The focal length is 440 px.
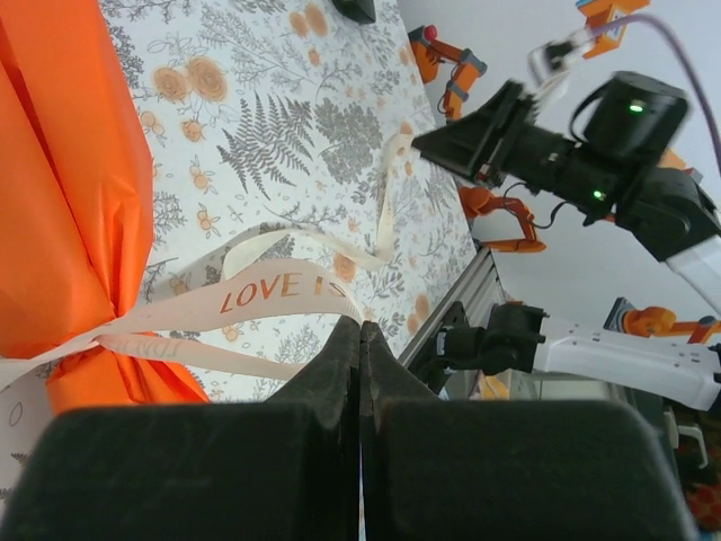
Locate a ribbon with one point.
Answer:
(282, 282)

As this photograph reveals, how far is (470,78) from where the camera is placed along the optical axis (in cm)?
78.5

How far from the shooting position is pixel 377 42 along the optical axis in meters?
0.655

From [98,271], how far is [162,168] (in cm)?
13.8

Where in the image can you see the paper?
(68, 169)

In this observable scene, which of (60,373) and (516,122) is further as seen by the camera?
(516,122)

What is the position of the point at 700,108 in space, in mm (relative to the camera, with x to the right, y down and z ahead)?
(496, -235, 630)

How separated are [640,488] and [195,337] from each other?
353mm

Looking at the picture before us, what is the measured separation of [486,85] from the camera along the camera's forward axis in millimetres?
777

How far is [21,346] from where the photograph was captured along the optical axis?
0.220 metres

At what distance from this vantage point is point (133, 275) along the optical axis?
0.253 metres

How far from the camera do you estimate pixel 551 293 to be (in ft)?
2.883

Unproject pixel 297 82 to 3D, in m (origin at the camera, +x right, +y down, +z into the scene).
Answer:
(-0.066, -0.212, 0.494)

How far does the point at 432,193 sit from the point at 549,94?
0.287m

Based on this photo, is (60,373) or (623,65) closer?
(60,373)

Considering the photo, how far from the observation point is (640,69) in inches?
26.13

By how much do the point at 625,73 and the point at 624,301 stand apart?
1.800ft

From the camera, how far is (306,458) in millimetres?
38

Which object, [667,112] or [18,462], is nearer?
[18,462]
